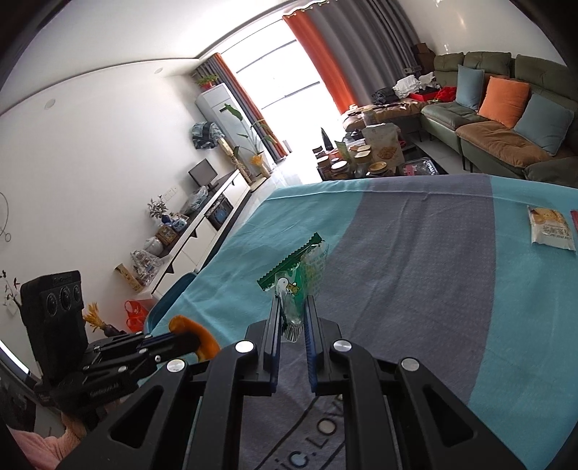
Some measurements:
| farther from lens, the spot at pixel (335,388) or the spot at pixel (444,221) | the spot at pixel (444,221) |
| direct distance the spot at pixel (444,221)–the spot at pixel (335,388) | 19 centimetres |
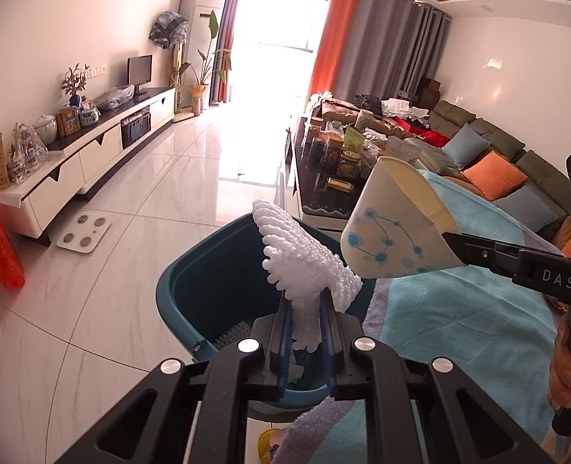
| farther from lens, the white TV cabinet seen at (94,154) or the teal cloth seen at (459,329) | the white TV cabinet |
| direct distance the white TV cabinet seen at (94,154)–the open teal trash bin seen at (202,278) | 152 centimetres |
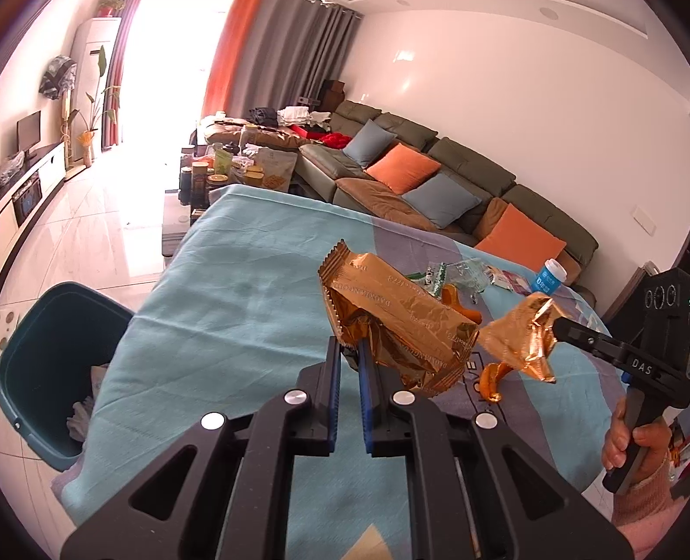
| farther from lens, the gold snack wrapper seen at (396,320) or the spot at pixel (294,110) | the spot at pixel (294,110) |
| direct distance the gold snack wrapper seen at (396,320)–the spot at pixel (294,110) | 311 centimetres |
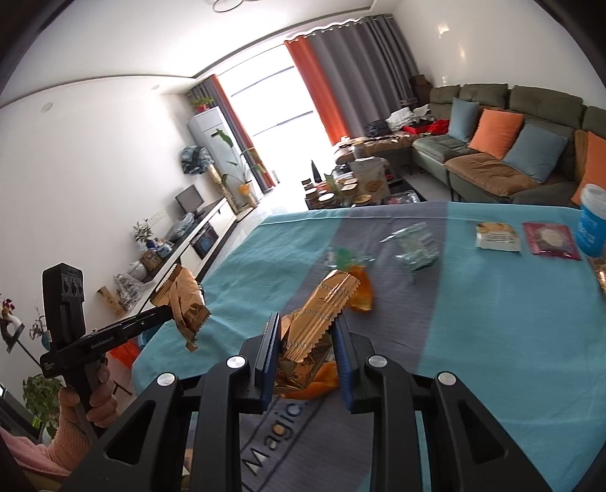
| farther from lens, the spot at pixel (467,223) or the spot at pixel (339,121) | the spot at pixel (339,121) |
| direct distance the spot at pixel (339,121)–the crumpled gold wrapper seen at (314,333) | 373 centimetres |
